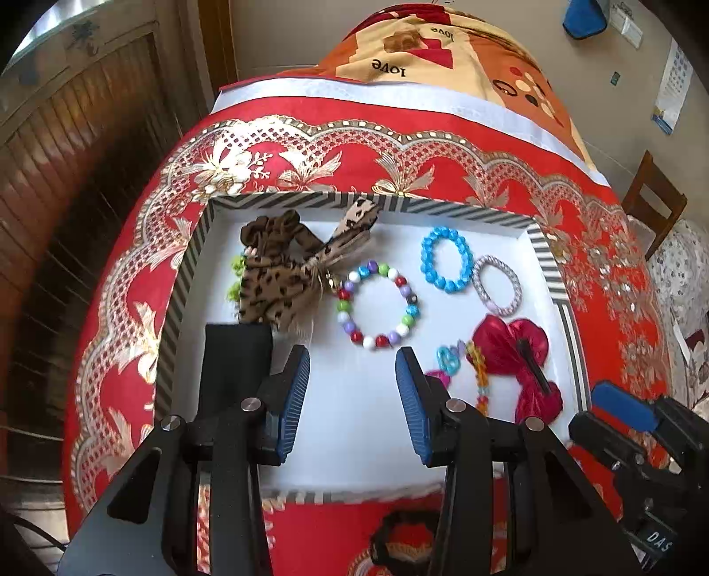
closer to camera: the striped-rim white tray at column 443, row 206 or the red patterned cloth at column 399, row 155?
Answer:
The striped-rim white tray is closer to the camera.
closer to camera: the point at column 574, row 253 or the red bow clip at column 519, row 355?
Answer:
The red bow clip at column 519, row 355 is closer to the camera.
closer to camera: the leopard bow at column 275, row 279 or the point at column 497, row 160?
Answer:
The leopard bow at column 275, row 279 is closer to the camera.
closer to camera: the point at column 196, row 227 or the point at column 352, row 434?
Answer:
The point at column 352, row 434 is closer to the camera.
